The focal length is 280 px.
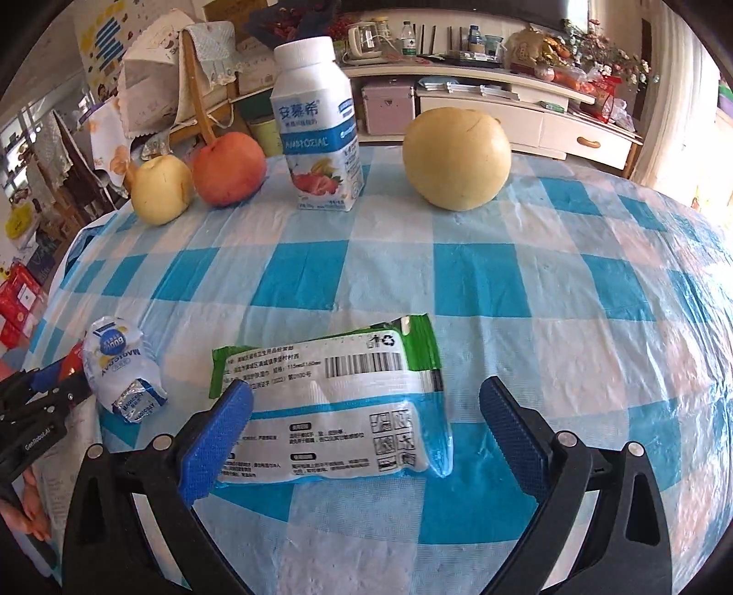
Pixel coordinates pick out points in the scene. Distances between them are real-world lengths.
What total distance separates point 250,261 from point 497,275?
16.8cm

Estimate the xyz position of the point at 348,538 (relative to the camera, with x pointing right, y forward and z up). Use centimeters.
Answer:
(-0.8, 8.7, -9.8)

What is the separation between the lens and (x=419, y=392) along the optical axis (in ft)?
0.357

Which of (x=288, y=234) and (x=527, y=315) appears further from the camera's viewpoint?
(x=288, y=234)

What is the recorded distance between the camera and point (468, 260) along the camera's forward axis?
0.168m

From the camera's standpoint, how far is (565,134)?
0.879m

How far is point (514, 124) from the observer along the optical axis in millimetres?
929

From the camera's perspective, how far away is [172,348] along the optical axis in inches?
6.06

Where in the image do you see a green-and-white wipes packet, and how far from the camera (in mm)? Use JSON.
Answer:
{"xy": [339, 412], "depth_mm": 99}

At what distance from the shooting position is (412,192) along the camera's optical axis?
0.219 m

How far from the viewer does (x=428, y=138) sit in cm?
16.2

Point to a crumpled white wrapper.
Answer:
(119, 366)

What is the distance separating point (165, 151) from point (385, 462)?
1614 mm

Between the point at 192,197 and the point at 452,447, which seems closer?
the point at 452,447

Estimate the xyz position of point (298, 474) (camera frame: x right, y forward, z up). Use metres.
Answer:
(-0.027, 0.092, -0.066)

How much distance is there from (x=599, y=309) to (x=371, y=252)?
0.510 ft

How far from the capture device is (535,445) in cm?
6.4

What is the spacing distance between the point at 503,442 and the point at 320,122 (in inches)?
7.82

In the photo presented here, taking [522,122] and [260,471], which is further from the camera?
[522,122]
